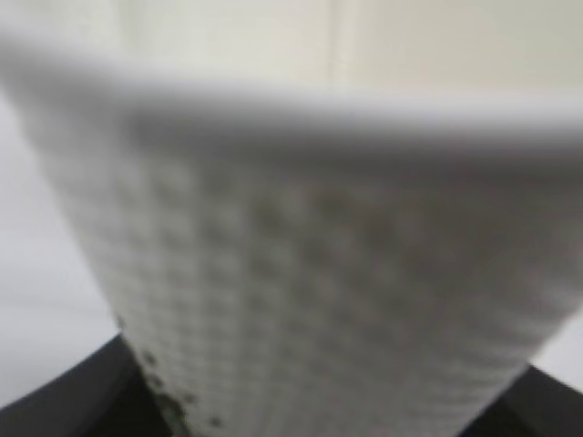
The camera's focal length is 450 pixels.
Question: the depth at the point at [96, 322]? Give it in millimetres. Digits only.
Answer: 219

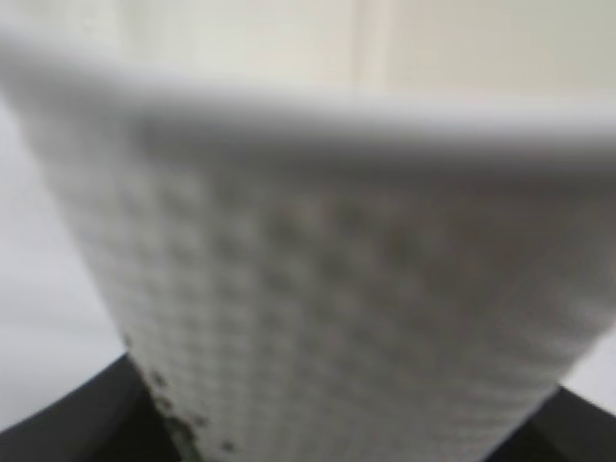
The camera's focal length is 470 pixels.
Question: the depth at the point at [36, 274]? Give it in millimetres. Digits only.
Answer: 245

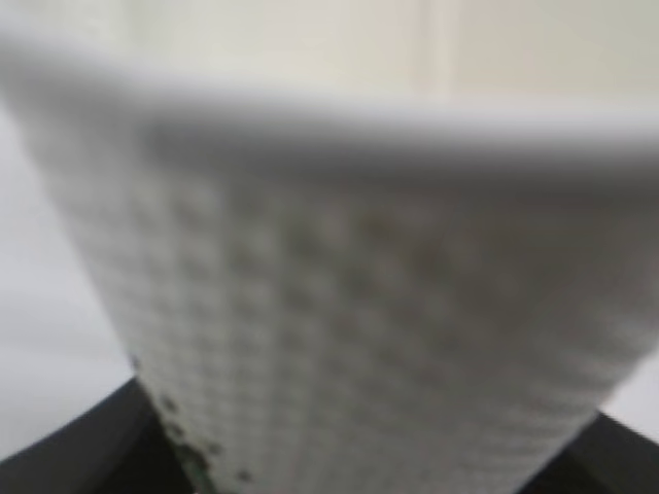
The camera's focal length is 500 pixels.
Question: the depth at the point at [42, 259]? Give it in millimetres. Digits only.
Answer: 265

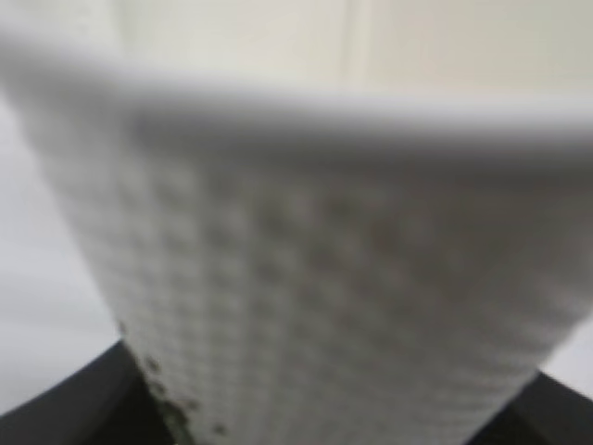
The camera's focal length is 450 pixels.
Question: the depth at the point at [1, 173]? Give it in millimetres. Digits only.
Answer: 308

